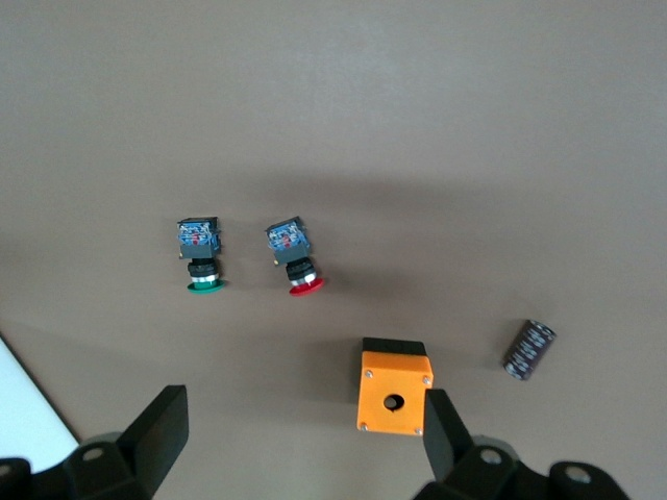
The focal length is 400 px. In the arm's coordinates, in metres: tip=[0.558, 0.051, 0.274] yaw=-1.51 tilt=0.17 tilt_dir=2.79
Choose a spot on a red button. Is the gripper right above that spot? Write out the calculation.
Red button: at (295, 255)
Going straight down, the gripper lands at: (341, 237)
Gap right in the picture ≈ -0.046 m
Gap up in the picture ≈ -0.012 m
Picture right, in the arm's axes = (cos(yaw), sin(yaw)) = (cos(-1.51), sin(-1.51)) = (0.061, -0.998)
Picture up, in the arm's axes = (-sin(yaw), cos(yaw)) = (0.998, 0.061)
Move = gap right * picture right + gap up * picture up = -0.046 * (0.061, -0.998) + (-0.012) * (0.998, 0.061) = (-0.015, 0.045) m
Goal = tip + move = (0.558, 0.051) + (-0.015, 0.045) = (0.543, 0.096) m
Length of the move = sqrt((-0.015)^2 + 0.045^2) = 0.047 m
Lined up (within 0.02 m)? 0.047 >= 0.02, so no
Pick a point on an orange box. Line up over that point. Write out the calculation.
Orange box: at (394, 396)
Going straight down, the gripper lands at: (341, 237)
Gap right in the picture ≈ 0.057 m
Gap up in the picture ≈ -0.163 m
Picture right, in the arm's axes = (cos(yaw), sin(yaw)) = (cos(-1.51), sin(-1.51)) = (0.061, -0.998)
Picture up, in the arm's axes = (-sin(yaw), cos(yaw)) = (0.998, 0.061)
Move = gap right * picture right + gap up * picture up = 0.057 * (0.061, -0.998) + (-0.163) * (0.998, 0.061) = (-0.159, -0.067) m
Goal = tip + move = (0.558, 0.051) + (-0.159, -0.067) = (0.399, -0.016) m
Length of the move = sqrt((-0.159)^2 + (-0.067)^2) = 0.173 m
Already lined up (within 0.02 m)? 0.173 >= 0.02, so no
